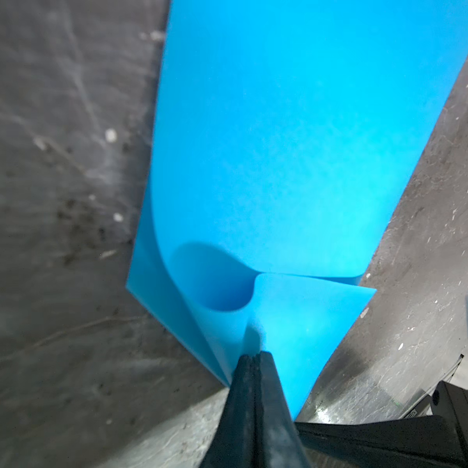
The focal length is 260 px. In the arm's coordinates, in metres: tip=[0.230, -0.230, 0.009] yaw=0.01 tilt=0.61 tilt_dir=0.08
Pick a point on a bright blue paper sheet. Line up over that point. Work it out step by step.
Bright blue paper sheet: pixel (304, 91)
Going straight down, the gripper lands at: (246, 365)
Error right in the picture ≈ 0.016 m
Error up in the picture ≈ 0.086 m
Picture right, in the arm's axes = (cos(yaw), sin(yaw)) = (cos(0.01), sin(0.01)) = (1.000, 0.010)
Picture up, in the arm's axes = (-sin(yaw), cos(yaw)) = (-0.010, 1.000)
Move = error right × picture right + error up × picture up = 0.016 × (1.000, 0.010) + 0.086 × (-0.010, 1.000) = (0.015, 0.086) m
Target = tip + move = (0.230, -0.230) + (0.015, 0.086) = (0.245, -0.144) m
Length of the move = √(0.015² + 0.086²) = 0.087 m
Lined up already (within 0.02 m)? 0.087 ≥ 0.02, so no
